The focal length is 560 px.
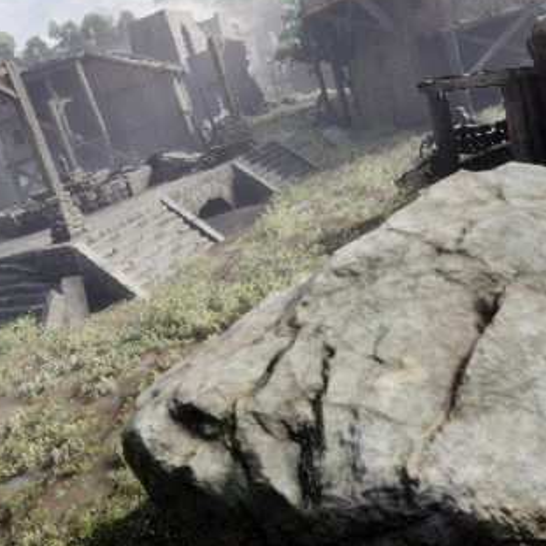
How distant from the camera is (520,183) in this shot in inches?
260

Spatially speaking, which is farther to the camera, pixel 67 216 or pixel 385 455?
pixel 67 216

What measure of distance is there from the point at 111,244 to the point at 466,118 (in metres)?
11.8

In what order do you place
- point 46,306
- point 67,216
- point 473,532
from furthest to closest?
1. point 67,216
2. point 46,306
3. point 473,532

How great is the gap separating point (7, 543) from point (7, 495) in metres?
0.97

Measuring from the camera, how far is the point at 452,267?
5234 mm

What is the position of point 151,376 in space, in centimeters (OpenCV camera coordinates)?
(-199, 163, 937)

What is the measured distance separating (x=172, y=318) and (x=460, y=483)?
846cm

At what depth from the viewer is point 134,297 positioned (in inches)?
524

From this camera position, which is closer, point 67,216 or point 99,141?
point 67,216

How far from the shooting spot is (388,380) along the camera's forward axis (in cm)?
423

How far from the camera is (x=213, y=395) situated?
4270mm

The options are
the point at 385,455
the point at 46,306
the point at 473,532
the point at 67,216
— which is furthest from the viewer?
the point at 67,216

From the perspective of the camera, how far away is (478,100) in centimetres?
2502

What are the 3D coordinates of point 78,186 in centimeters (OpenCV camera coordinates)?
(-711, -318, 1994)

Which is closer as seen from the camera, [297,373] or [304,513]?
[304,513]

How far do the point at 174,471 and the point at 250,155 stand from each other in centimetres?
1825

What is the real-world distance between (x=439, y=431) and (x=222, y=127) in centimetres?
4382

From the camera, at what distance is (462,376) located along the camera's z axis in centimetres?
410

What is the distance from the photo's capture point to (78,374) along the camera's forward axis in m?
10.3

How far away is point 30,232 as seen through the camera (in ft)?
62.0

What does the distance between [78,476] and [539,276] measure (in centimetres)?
579

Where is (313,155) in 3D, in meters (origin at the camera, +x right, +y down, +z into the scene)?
(1.80, -5.42, 25.09)
